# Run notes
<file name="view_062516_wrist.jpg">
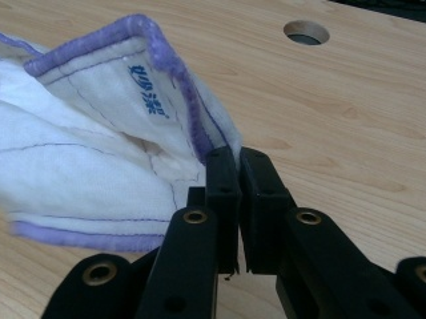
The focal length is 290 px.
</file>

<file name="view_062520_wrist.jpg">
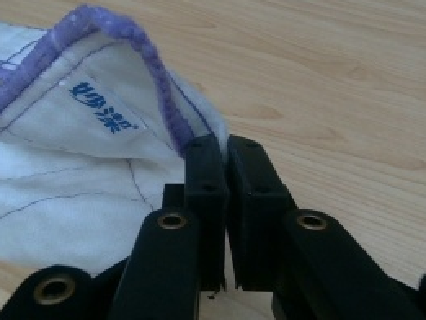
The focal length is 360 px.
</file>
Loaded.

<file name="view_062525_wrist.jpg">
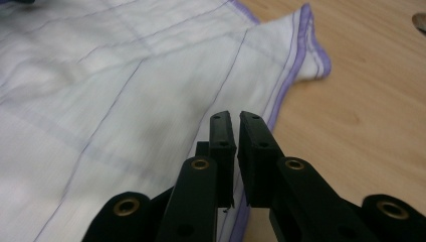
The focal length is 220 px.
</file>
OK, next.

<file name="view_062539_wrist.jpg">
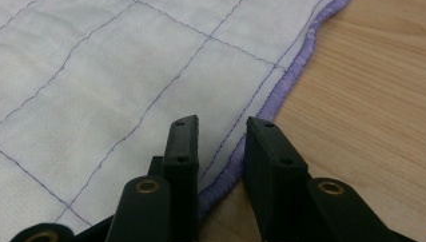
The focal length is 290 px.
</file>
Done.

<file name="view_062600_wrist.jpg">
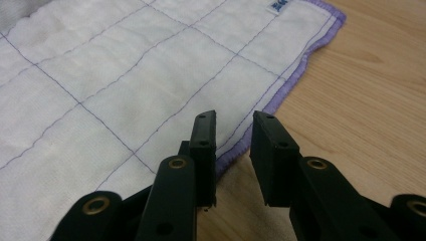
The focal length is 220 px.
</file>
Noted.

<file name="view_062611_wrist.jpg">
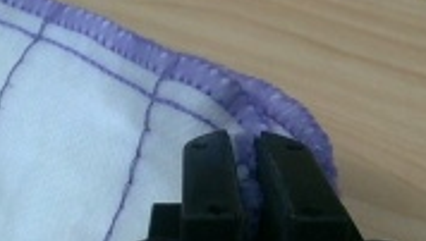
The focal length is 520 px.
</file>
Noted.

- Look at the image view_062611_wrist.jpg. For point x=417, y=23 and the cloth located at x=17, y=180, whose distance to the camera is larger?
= point x=417, y=23
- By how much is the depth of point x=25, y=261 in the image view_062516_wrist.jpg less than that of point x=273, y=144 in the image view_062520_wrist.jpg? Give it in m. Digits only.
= 0.043
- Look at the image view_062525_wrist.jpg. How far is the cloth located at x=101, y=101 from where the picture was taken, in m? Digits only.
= 0.140
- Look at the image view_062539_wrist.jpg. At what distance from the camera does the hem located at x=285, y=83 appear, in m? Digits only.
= 0.133
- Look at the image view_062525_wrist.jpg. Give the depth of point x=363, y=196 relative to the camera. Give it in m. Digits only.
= 0.127
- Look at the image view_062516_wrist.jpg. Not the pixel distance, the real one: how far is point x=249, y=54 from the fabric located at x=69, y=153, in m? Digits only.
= 0.203
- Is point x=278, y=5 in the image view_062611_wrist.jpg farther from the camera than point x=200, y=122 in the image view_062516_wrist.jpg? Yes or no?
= yes
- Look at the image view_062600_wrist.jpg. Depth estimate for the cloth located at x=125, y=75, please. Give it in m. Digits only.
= 0.145
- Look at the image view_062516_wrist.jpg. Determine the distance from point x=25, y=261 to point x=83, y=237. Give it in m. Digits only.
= 0.039
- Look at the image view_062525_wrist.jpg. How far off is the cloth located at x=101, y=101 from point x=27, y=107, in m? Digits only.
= 0.042
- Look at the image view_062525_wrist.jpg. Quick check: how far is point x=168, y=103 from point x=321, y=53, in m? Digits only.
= 0.130
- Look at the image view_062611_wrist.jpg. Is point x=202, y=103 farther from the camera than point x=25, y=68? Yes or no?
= no
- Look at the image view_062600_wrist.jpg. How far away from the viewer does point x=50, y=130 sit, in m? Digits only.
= 0.123
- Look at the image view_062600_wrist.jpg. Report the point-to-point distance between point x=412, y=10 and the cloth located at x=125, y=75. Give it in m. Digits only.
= 0.257
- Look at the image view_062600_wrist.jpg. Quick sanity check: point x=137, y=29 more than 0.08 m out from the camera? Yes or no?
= yes
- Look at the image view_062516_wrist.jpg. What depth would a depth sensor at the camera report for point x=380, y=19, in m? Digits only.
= 0.341
